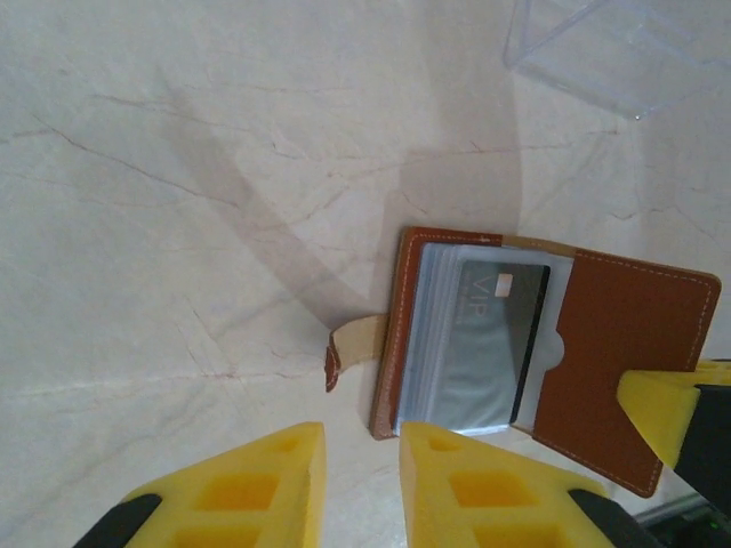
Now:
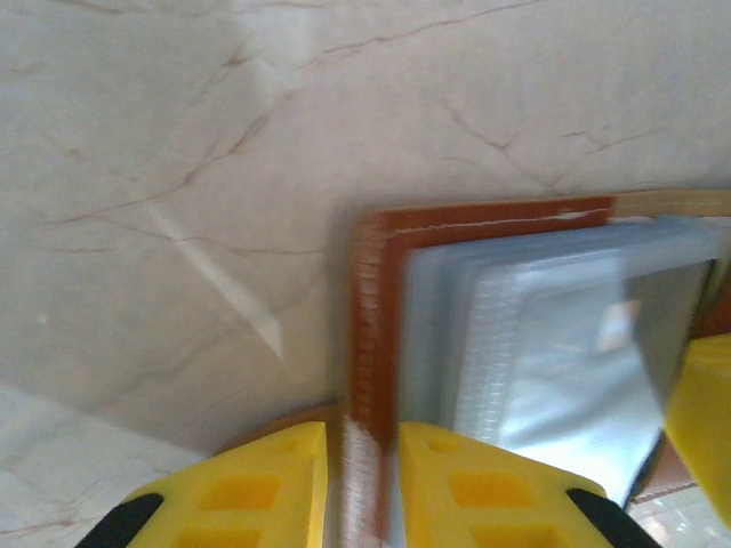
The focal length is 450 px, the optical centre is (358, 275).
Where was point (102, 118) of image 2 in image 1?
[285, 192]
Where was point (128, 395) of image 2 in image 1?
[270, 310]
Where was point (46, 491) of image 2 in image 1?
[227, 356]
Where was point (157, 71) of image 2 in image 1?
[305, 177]
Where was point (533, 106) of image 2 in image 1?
[437, 195]
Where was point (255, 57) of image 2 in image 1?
[337, 174]
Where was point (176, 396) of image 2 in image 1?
[288, 313]
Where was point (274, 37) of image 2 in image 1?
[344, 167]
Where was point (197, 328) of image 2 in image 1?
[302, 280]
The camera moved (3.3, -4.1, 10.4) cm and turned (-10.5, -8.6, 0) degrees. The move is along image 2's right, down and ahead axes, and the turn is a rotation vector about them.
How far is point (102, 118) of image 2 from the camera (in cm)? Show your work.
Same point in image 1: (285, 192)
Lens distortion: small
Corrected for the turn = (285, 192) rotated by (10.5, 8.6, 0) degrees = (351, 104)
Parallax in x = 351 - 102 = 249 px
Pixels from centre = 351 - 358 = -7 px
Depth = (focal length * move right - pixels from centre * move ahead) / parallax = (450 * 3.3 - (-7) * 10.4) / 249 = (1485 - (-72.8)) / 249 = 1557.8 / 249 = 6.3 cm
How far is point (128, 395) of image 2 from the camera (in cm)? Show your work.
Same point in image 1: (270, 310)
Lens distortion: small
Corrected for the turn = (270, 310) rotated by (10.5, 8.6, 0) degrees = (339, 227)
Parallax in x = 339 - 128 = 211 px
Pixels from centre = 339 - 358 = -19 px
Depth = (focal length * move right - pixels from centre * move ahead) / parallax = (450 * 3.3 - (-19) * 10.4) / 211 = (1485 - (-197.6)) / 211 = 1682.6 / 211 = 8.0 cm
